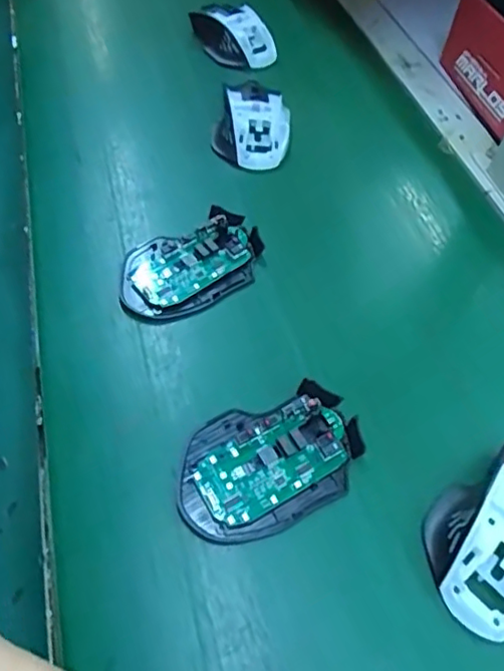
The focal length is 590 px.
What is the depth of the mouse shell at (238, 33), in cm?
63.4
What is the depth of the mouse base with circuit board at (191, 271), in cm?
44.5
